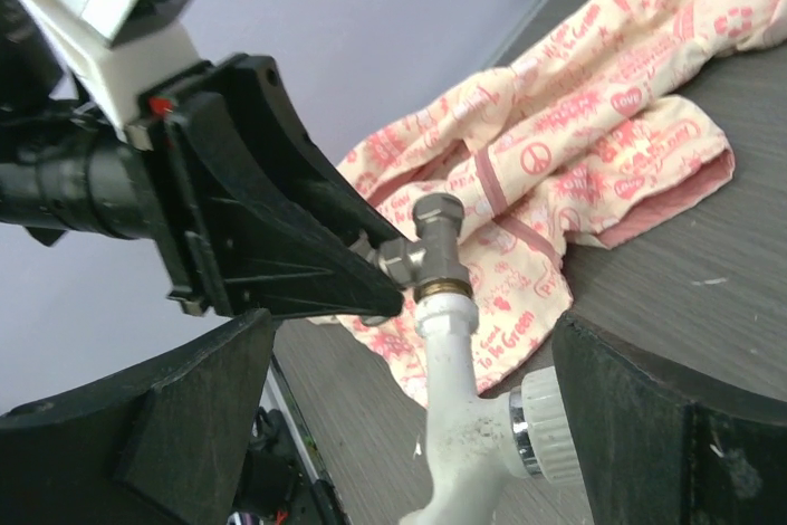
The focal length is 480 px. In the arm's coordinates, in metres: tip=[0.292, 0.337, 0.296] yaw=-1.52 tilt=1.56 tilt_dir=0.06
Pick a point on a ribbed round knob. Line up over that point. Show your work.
Ribbed round knob: pixel (544, 410)
Spot straight below the gripper: (472, 368)
Gap right in the image: about 0.024 m
Gap up in the image: about -0.021 m
Image right, in the arm's axes = (cos(yaw), sin(yaw)) = (cos(-1.52), sin(-1.52)) = (0.051, -0.999)
Image up, in the arm's axes = (-sin(yaw), cos(yaw)) = (0.999, 0.051)
Move = gap right * image right + gap up * image up = 0.024 * (0.051, -0.999) + (-0.021) * (0.999, 0.051) = (-0.020, -0.025) m
New position = tip + move = (0.292, 0.337) + (-0.020, -0.025) = (0.272, 0.312) m
Distance to move = sqrt((-0.020)^2 + (-0.025)^2) = 0.032 m
Lined up before moving (within 0.02 m)? 0.032 >= 0.02, so no
